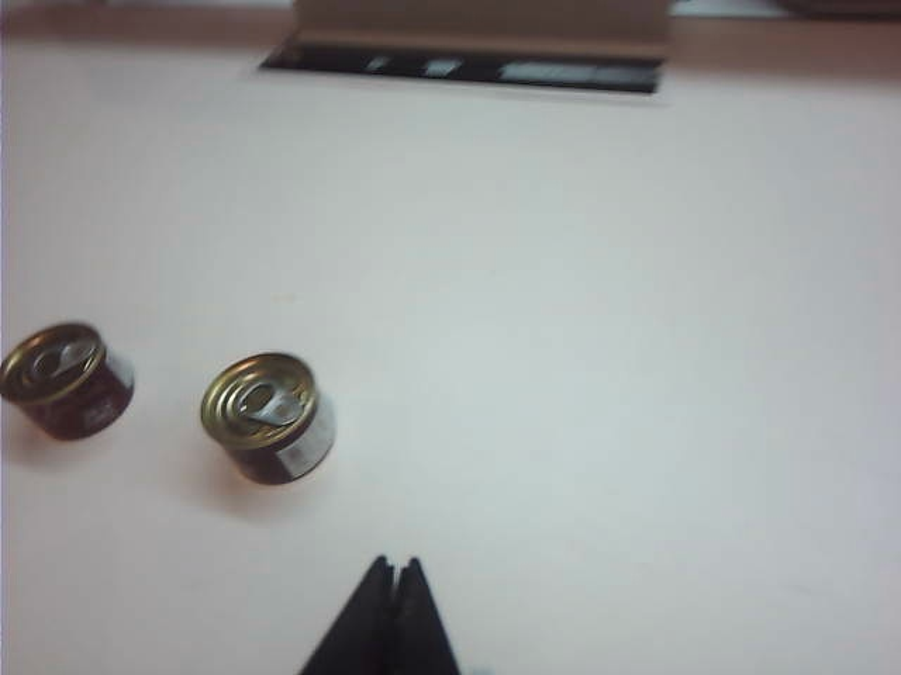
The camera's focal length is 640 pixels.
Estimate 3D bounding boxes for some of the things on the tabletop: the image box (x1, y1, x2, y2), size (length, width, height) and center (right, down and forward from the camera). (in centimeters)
- small tin can: [200, 353, 335, 485]; [5.5, 5.2, 3.7]; [-8.6, 4.3, 31.6] cm

